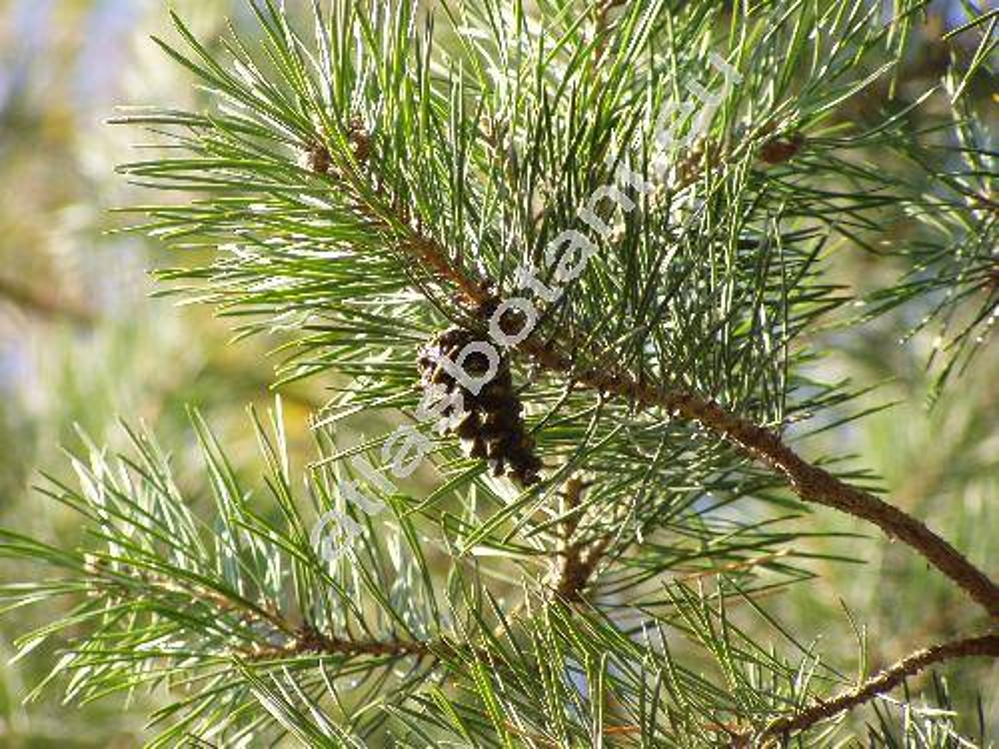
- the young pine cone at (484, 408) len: 42 mm
